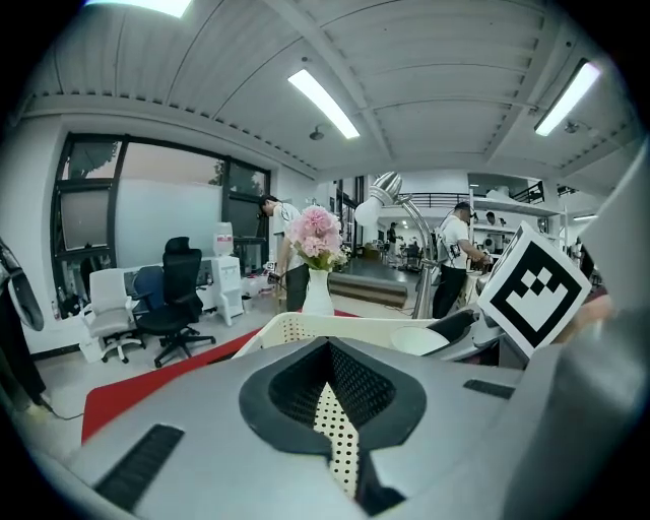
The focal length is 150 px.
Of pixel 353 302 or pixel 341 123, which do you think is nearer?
pixel 341 123

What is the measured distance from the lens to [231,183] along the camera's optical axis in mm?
2283

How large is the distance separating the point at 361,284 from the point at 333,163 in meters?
2.859

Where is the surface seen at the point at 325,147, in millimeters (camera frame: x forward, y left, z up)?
(2556, -14, 2207)

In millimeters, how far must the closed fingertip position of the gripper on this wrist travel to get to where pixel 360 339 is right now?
191

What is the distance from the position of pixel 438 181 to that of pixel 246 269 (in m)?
7.569

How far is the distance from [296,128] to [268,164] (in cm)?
91.1

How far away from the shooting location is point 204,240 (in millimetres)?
2054

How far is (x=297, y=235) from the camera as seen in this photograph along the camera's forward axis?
322mm

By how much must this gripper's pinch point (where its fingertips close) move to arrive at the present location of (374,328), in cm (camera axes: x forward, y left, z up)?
(15.4, -8.3, -6.9)

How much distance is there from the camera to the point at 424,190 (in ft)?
18.171

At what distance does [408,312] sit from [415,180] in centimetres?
602.6

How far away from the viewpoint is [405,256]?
5.363 meters

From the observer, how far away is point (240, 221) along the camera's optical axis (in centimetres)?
255.6

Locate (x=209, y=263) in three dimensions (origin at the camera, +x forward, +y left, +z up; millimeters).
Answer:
(2140, 1849, -20)

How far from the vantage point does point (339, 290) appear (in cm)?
319.9

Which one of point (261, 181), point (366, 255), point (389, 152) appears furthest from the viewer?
point (366, 255)

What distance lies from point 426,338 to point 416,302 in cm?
20.1

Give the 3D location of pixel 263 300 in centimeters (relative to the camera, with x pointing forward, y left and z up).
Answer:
(255.6, 107.4, -66.5)

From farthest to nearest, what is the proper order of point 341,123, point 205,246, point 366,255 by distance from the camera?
point 366,255
point 205,246
point 341,123

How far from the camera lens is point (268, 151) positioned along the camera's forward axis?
2.383m

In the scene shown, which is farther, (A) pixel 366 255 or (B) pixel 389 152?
(A) pixel 366 255

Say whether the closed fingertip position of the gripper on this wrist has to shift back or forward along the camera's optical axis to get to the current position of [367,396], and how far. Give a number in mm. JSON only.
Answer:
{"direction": "back", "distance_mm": 39}

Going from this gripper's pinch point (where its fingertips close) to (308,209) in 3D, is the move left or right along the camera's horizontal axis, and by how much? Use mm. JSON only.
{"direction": "left", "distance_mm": 43}

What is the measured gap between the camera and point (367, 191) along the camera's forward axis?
22.352ft

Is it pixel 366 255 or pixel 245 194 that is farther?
pixel 366 255

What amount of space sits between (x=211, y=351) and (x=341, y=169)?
3894 mm
